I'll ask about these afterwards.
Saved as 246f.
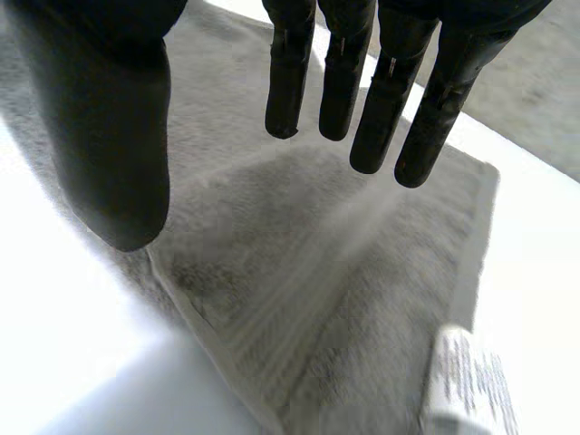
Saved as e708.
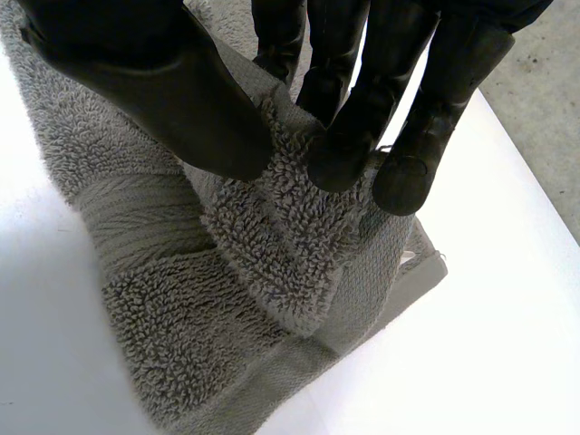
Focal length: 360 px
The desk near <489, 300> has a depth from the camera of 11 inches.
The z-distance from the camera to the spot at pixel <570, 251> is 19 inches.
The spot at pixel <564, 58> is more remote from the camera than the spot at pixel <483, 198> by 5 inches.
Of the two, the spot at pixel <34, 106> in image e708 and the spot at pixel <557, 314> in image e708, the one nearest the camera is the spot at pixel <34, 106> in image e708.
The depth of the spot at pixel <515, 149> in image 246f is 22 inches.
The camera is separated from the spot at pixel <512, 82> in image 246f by 23 inches.
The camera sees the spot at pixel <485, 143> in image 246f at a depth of 21 inches.
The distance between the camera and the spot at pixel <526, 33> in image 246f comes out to 22 inches.
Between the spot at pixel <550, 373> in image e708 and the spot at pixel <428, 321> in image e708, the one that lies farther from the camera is the spot at pixel <550, 373> in image e708.
